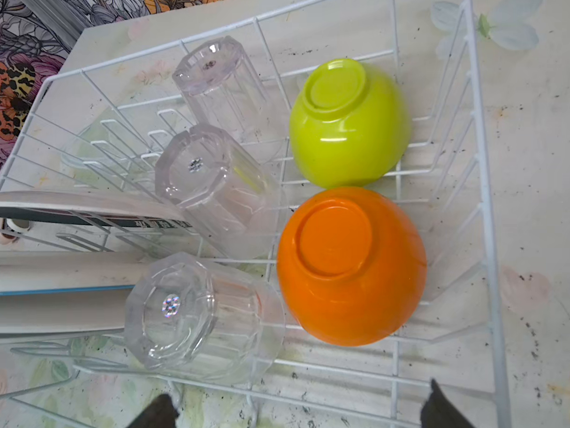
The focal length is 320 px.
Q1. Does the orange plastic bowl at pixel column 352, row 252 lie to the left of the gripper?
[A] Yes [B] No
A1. B

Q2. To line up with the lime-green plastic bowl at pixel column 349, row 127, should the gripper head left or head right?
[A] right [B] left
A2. A

